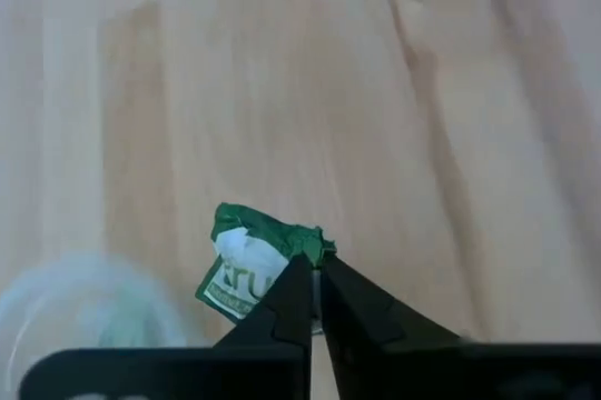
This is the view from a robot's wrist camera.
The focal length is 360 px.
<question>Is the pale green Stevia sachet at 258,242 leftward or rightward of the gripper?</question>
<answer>I'm going with left.</answer>
